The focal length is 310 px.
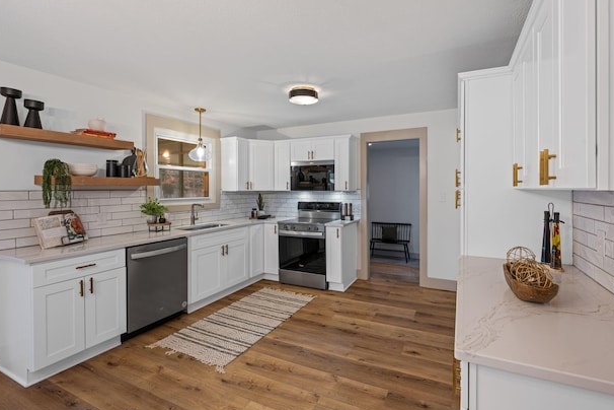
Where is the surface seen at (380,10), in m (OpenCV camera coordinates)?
(0.43, -1.13, 1.80)

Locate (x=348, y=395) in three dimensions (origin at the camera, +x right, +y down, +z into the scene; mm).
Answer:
(268, 1245, 1993)

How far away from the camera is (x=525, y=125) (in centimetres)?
159

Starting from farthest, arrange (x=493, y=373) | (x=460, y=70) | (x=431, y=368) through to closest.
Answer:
(x=460, y=70), (x=431, y=368), (x=493, y=373)

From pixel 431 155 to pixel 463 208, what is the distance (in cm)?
219

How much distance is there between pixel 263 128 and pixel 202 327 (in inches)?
129

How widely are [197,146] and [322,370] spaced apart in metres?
2.98

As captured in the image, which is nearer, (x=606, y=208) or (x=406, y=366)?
(x=606, y=208)

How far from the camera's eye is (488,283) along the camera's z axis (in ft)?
5.07

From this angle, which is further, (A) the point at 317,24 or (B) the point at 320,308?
(B) the point at 320,308

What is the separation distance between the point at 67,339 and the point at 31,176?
1376 millimetres

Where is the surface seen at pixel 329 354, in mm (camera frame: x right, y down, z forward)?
(187, 1227, 2500)

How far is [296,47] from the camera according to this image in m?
2.24

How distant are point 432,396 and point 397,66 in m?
2.49

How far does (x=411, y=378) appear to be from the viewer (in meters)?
2.16

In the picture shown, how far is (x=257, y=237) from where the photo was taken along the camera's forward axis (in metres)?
4.37

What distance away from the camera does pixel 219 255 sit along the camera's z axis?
144 inches

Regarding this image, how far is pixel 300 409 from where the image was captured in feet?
6.11

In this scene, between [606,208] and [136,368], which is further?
[136,368]

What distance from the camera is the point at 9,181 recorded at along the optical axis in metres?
2.45

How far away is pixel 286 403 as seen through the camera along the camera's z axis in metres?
1.92

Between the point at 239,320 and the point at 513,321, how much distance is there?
8.54 ft

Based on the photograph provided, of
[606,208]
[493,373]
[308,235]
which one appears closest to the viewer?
[493,373]
